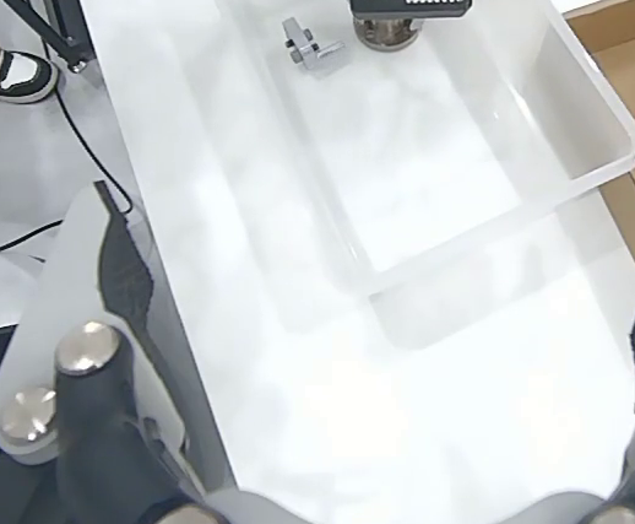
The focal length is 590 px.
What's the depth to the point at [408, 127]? 431 mm.
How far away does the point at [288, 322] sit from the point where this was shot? 423 mm.
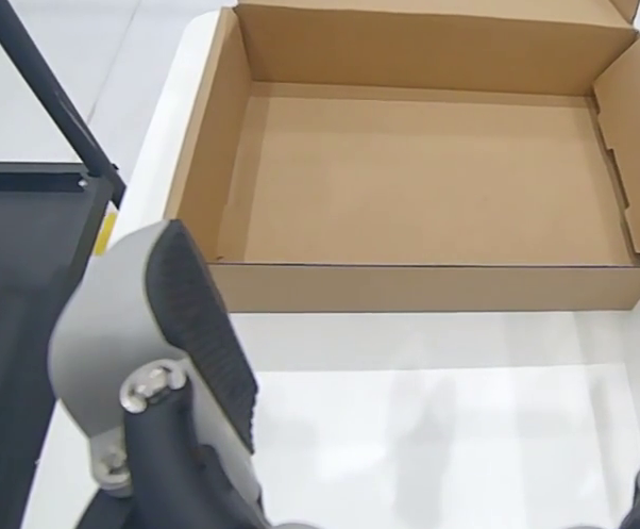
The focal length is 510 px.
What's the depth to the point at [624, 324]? 299 mm.
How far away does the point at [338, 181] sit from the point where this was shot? 376 mm.
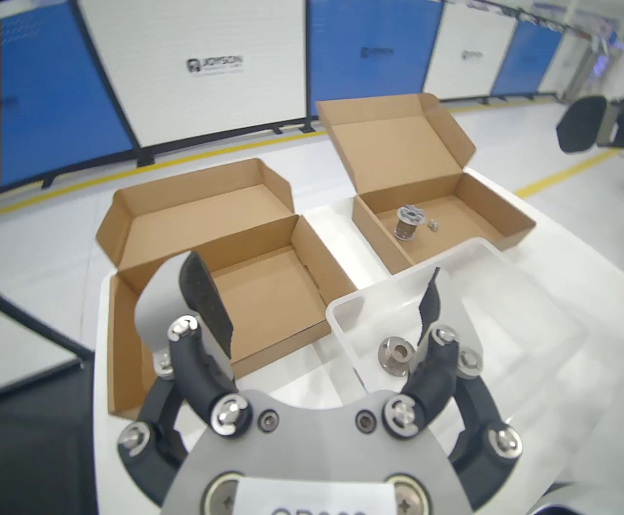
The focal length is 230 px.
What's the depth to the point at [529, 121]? 2640 mm.
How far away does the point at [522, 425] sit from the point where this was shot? 286 mm.
